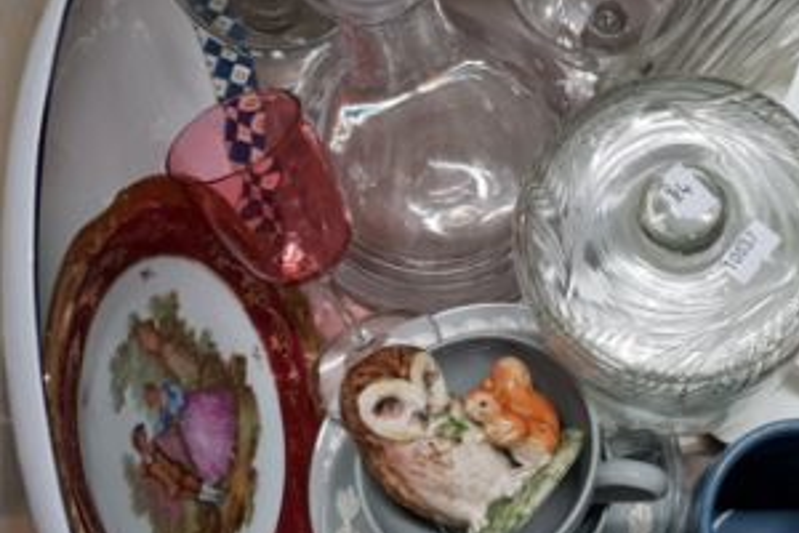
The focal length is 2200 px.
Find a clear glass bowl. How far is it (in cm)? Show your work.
Location: (680, 246)
Opposite edges: (629, 422), (728, 83)
Span in pixels = √((728 - 629)² + (422 - 83)²) = 353 px
Physical span ≈ 13.7 cm
Depth = focal length × physical span / span in pixels = 2200 × 13.7 / 353 = 85.4 cm
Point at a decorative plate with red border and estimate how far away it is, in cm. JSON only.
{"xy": [185, 441], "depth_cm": 89.4}
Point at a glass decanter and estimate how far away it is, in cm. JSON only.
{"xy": [406, 81], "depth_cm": 97.2}
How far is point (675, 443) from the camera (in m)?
0.910
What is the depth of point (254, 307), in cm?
91.7
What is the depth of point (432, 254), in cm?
96.6
